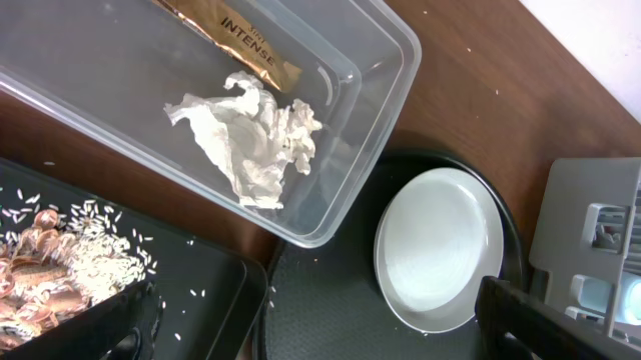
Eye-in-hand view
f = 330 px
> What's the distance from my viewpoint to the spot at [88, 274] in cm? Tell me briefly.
It's 24.2cm away.
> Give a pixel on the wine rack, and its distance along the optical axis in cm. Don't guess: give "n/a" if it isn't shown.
n/a
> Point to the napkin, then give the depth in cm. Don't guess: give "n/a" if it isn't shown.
[250, 140], 26.8cm
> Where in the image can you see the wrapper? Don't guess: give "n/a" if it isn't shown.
[235, 29]
